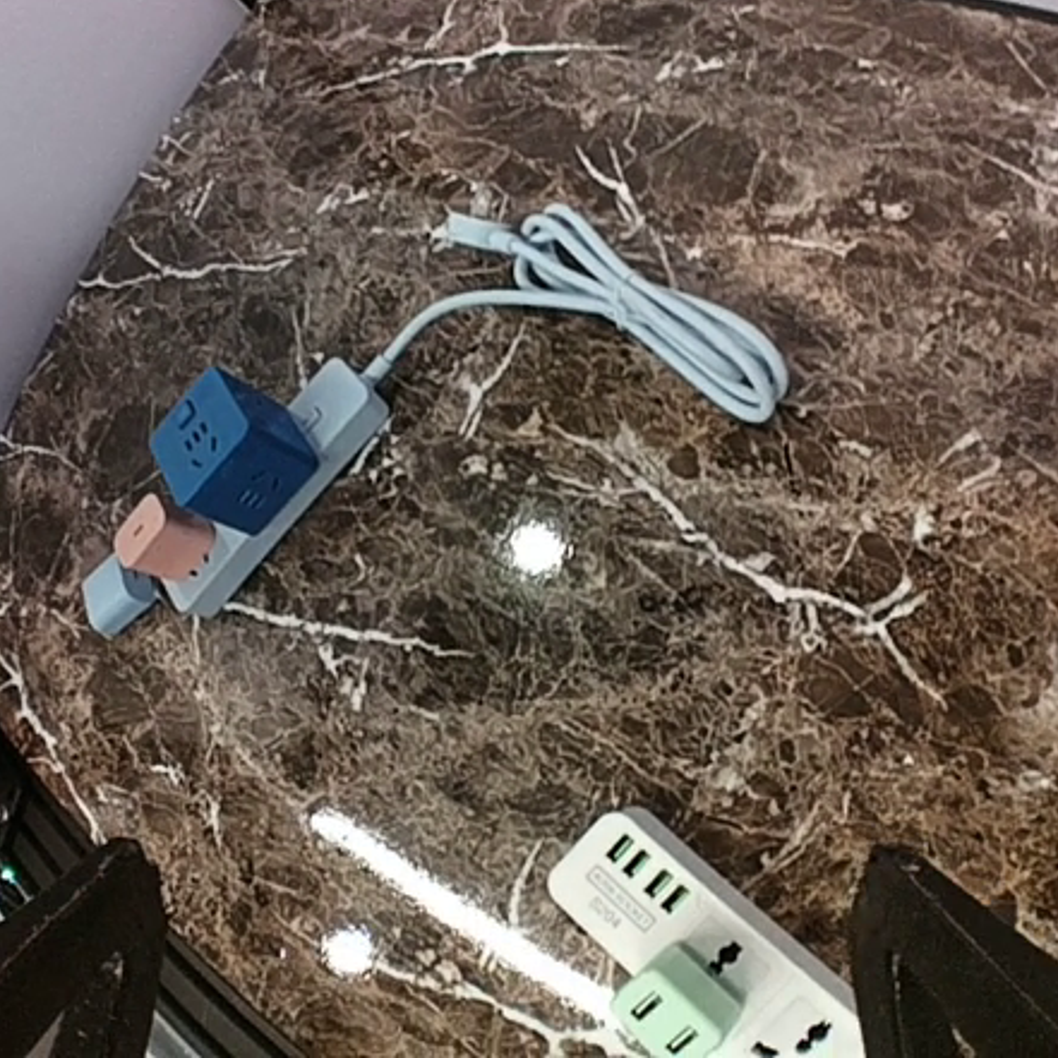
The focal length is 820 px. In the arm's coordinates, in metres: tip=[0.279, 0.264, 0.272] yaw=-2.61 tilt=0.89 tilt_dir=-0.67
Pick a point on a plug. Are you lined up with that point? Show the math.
Plug: pixel (677, 1008)
Going straight down, the gripper lands at: (765, 809)
Offset right in the image ~ -0.022 m
Offset up in the image ~ -0.067 m
Image right, in the arm's axes = (cos(yaw), sin(yaw)) = (cos(-2.61), sin(-2.61)) = (-0.862, -0.507)
Image up, in the arm's axes = (-sin(yaw), cos(yaw)) = (0.507, -0.862)
Move = offset right * image right + offset up * image up = -0.022 * (-0.862, -0.507) + (-0.067) * (0.507, -0.862) = (-0.015, 0.069) m
Target = tip + move = (0.279, 0.264) + (-0.015, 0.069) = (0.264, 0.333) m
Length of the move = sqrt((-0.015)**2 + 0.069**2) = 0.071 m
Lined up (within 0.02 m)? 0.071 >= 0.02, so no
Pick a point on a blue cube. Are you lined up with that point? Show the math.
Blue cube: pixel (233, 457)
Going straight down, the gripper lands at: (765, 809)
Offset right in the image ~ -0.230 m
Offset up in the image ~ 0.169 m
Image right, in the arm's axes = (cos(yaw), sin(yaw)) = (cos(-2.61), sin(-2.61)) = (-0.862, -0.507)
Image up, in the arm's axes = (-sin(yaw), cos(yaw)) = (0.507, -0.862)
Move = offset right * image right + offset up * image up = -0.230 * (-0.862, -0.507) + 0.169 * (0.507, -0.862) = (0.284, -0.029) m
Target = tip + move = (0.279, 0.264) + (0.284, -0.029) = (0.563, 0.235) m
Length of the move = sqrt(0.284**2 + (-0.029)**2) = 0.285 m
Lined up (within 0.02 m)? 0.285 >= 0.02, so no
